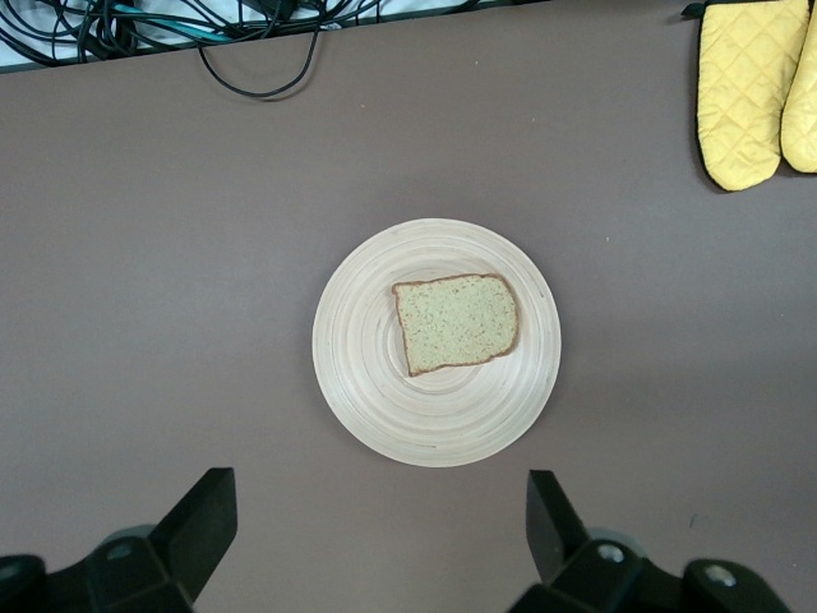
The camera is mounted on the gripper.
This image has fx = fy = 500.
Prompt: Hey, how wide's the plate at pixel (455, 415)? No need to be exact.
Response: 12in.

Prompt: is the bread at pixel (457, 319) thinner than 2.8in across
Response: No.

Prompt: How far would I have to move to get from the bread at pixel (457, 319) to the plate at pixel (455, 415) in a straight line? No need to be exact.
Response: 5in.

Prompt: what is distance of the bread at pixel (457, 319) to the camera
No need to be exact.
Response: 24in.

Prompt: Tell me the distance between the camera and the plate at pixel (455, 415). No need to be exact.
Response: 25in.

